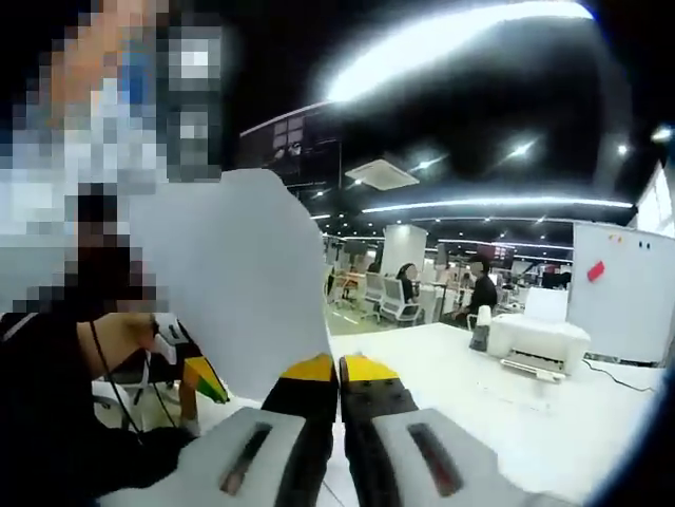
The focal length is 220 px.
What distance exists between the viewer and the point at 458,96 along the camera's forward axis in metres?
1.62

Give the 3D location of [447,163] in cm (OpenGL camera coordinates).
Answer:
(167.8, 144.3, -292.2)

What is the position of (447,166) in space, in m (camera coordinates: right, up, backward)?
(1.719, 1.428, -3.010)

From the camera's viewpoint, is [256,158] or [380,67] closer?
[256,158]

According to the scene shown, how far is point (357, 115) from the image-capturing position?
2.36m

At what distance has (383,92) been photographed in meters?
1.88

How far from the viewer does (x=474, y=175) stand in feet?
9.89

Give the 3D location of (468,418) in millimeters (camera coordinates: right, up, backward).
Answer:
(252, -315, -289)

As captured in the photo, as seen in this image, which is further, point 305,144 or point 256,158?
point 256,158

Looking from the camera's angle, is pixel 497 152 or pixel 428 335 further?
pixel 497 152

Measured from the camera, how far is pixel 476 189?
11.149ft

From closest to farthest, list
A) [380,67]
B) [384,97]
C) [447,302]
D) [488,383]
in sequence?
[488,383] < [380,67] < [384,97] < [447,302]

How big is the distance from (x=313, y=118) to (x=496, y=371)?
1.07m

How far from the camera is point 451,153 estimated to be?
8.743 feet

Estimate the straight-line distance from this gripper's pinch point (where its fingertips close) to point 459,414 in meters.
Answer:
0.39

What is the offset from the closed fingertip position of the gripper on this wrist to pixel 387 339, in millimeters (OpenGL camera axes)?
(171, -254, -651)

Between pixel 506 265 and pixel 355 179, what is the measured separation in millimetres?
2823

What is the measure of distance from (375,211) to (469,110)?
3.69 meters

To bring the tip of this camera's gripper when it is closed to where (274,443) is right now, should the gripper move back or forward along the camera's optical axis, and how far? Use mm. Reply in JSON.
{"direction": "back", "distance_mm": 85}

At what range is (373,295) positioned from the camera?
3840mm

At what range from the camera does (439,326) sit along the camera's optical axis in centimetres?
104.4

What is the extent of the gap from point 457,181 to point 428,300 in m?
2.13

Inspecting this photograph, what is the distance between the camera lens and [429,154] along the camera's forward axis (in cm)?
285.4

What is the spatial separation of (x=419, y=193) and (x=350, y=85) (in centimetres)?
304.9

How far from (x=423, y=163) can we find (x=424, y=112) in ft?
3.52

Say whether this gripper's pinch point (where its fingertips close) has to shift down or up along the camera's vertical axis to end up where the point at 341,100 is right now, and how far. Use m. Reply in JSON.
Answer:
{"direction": "up", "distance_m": 0.634}

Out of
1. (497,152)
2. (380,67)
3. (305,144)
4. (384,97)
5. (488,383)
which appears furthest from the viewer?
(497,152)
